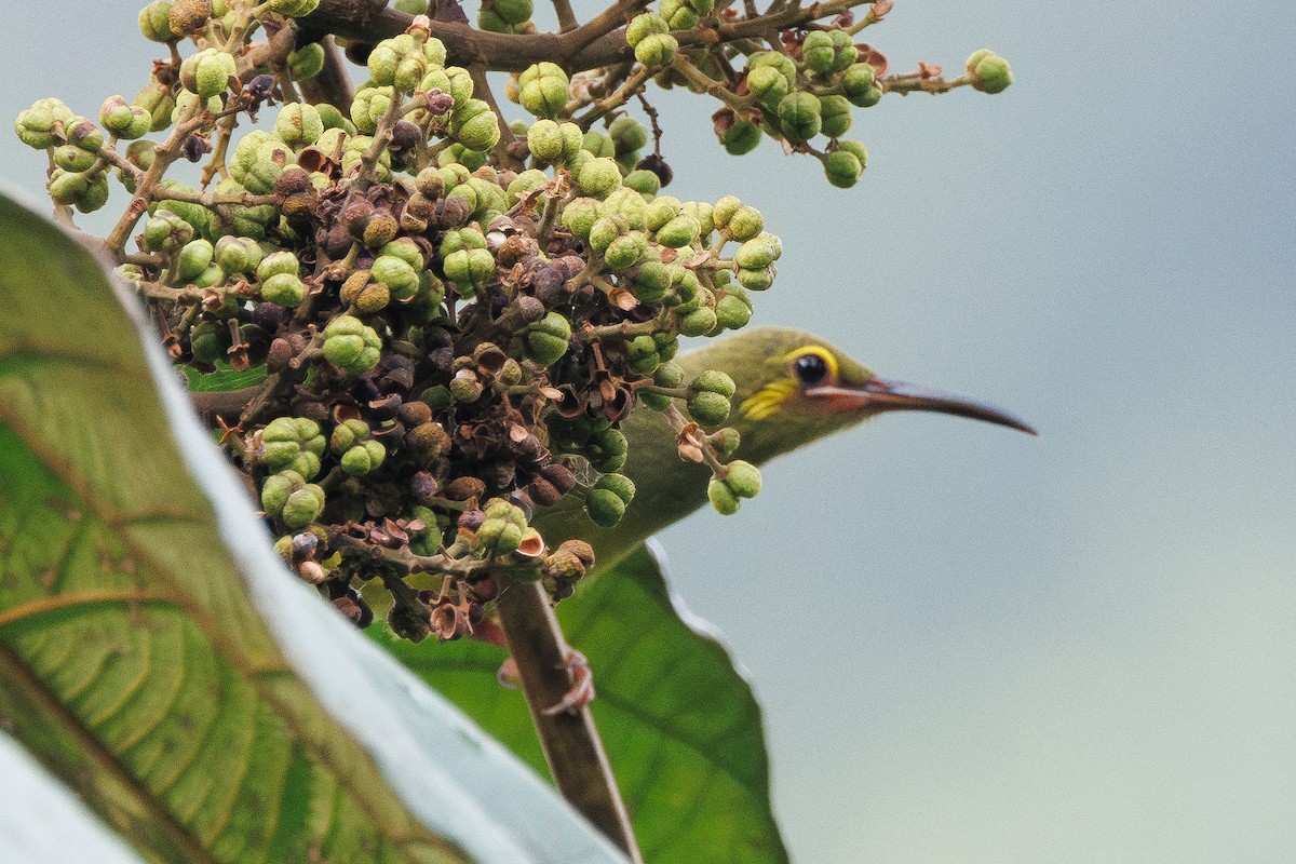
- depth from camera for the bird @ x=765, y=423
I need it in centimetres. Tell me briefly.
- Relative to the camera, the bird @ x=765, y=423 sits at a depth of 41.6cm.
